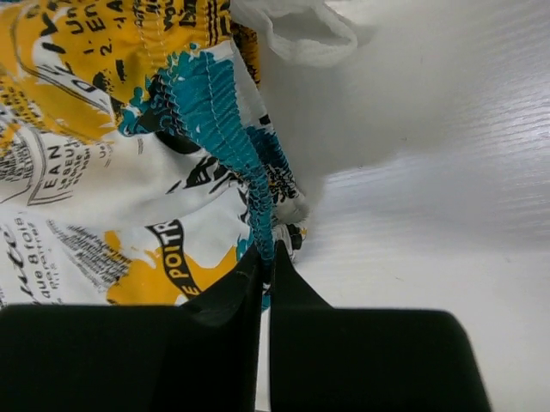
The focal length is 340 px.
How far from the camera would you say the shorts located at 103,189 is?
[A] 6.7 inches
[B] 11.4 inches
[A]
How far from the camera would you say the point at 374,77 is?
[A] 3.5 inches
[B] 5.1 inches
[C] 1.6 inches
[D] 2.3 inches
[B]
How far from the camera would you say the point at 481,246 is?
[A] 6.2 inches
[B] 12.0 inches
[A]
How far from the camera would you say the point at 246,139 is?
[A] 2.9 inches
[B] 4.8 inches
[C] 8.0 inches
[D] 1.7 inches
[B]
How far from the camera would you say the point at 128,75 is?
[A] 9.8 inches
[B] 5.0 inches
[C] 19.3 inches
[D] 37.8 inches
[B]
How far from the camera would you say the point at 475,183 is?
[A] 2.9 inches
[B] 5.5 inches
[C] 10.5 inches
[B]
